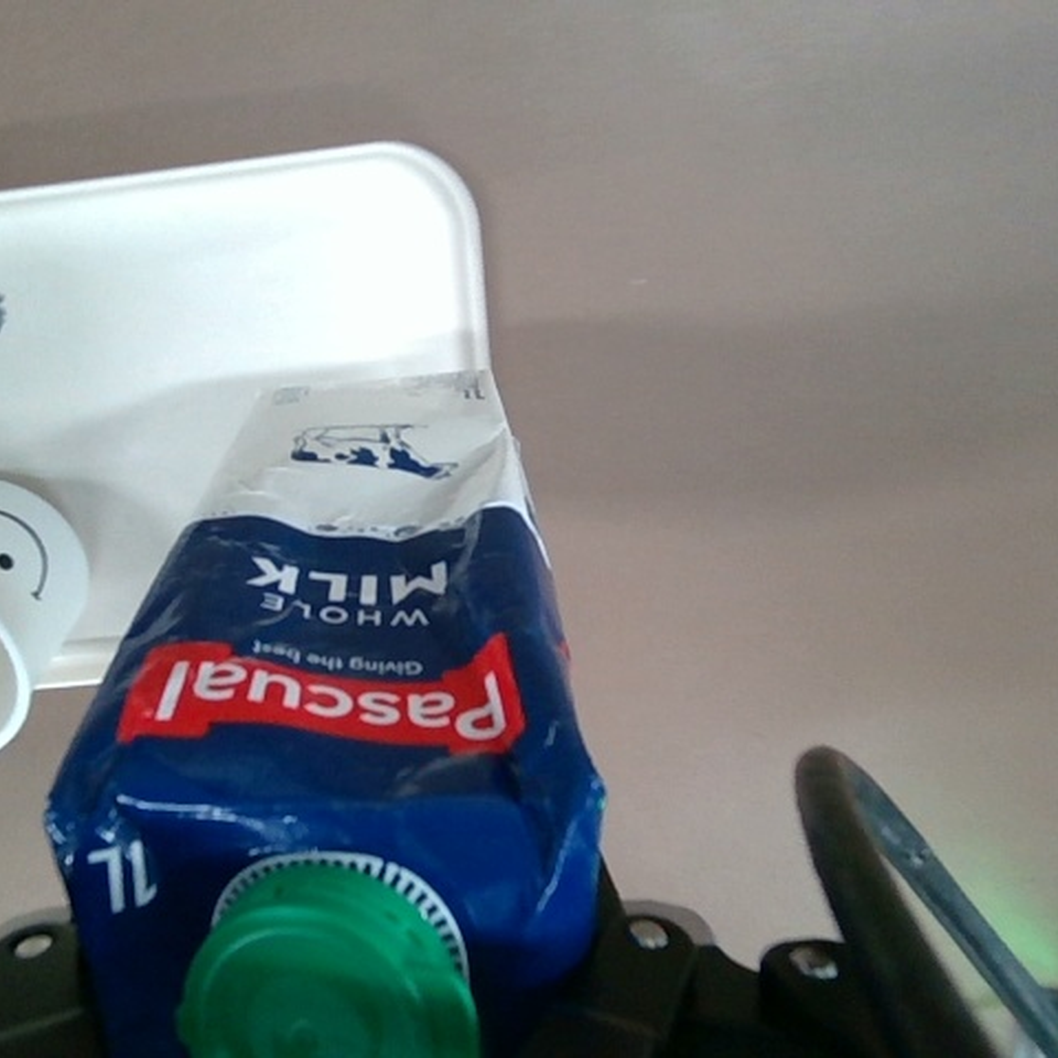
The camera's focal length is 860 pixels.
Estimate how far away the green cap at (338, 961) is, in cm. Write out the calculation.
Actual size ≈ 3.0 cm
Edges: (195, 961), (452, 961)
Size in pixels = 452 − 195 = 257 px
Distance = focal length × actual size / size in pixels = 860 × 3.0 / 257 = 10.0 cm
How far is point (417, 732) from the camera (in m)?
0.116
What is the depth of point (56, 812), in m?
0.108
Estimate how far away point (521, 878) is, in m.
0.103
